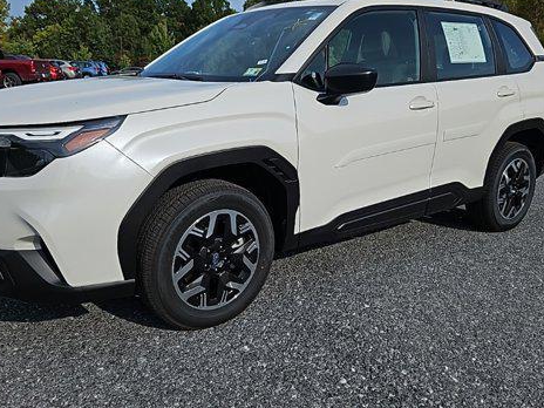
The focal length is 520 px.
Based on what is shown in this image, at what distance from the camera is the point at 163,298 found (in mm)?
2463

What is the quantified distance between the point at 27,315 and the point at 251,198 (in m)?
1.36

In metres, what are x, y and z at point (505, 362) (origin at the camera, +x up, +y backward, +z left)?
(-0.74, -2.53, -1.09)

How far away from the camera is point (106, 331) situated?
265 cm

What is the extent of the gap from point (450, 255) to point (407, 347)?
4.66 ft

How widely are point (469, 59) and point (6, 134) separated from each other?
10.3ft

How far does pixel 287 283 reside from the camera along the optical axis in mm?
3257

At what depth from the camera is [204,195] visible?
8.18 feet

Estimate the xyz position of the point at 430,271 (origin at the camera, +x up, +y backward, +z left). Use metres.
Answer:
(-0.44, -3.52, -1.05)

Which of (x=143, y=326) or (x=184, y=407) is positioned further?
(x=143, y=326)

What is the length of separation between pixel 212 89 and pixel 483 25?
2531 millimetres

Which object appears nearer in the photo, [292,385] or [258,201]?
[292,385]

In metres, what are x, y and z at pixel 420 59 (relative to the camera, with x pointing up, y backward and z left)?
(0.96, -3.46, -0.98)

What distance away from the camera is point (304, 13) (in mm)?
3239

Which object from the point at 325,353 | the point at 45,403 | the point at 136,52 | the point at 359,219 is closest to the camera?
the point at 45,403

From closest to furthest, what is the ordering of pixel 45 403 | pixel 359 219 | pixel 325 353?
pixel 45 403, pixel 325 353, pixel 359 219

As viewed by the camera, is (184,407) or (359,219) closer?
(184,407)

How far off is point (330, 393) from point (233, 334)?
622mm

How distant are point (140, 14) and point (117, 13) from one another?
3.35 m

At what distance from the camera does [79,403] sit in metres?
2.13

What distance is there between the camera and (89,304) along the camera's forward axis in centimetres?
294

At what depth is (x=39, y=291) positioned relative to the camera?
225 cm

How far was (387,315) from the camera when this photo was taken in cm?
290
